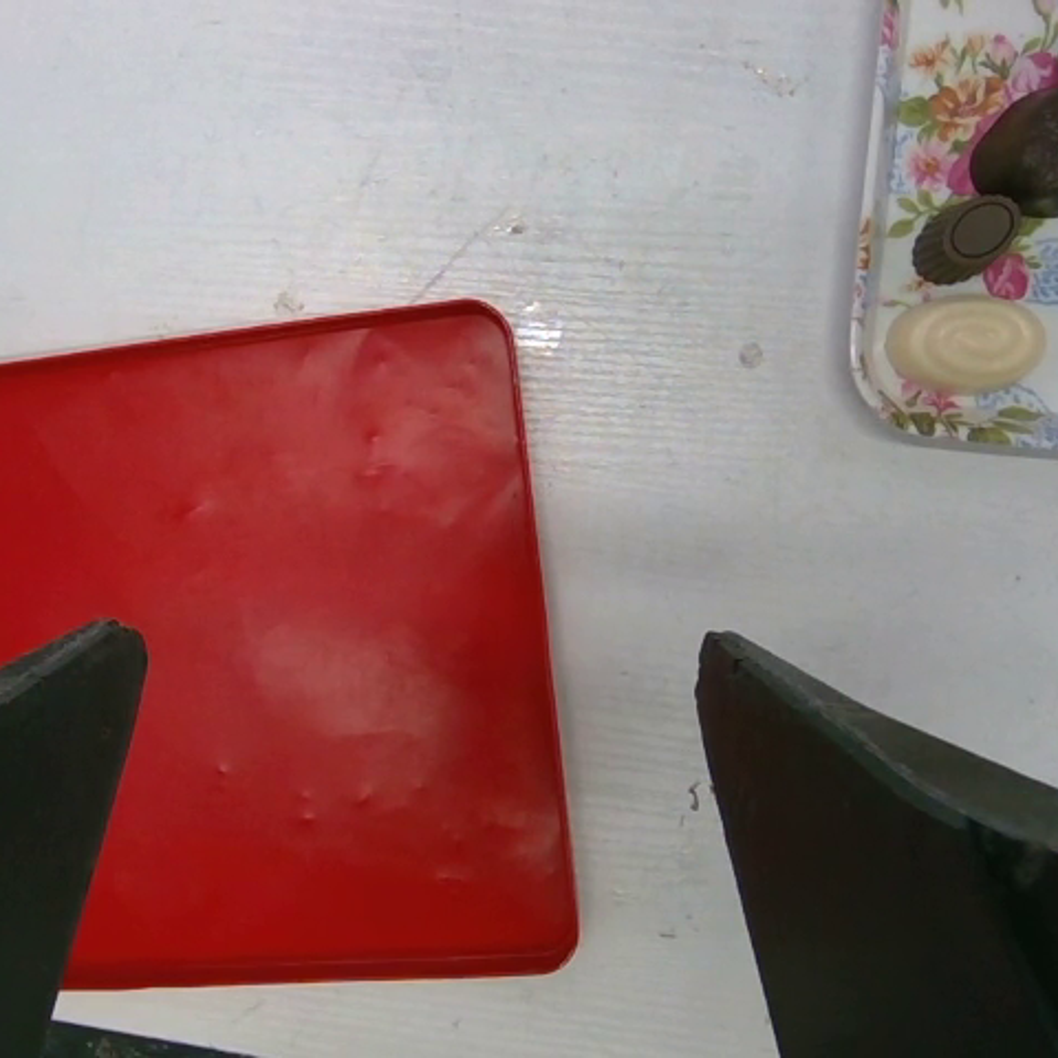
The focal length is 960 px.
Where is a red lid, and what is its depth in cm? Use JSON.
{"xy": [247, 490], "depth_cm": 29.5}
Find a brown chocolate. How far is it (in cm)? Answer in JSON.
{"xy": [968, 236], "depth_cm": 24.6}
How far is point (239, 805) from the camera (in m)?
0.304
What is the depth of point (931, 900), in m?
0.077
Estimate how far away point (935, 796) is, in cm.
8.2
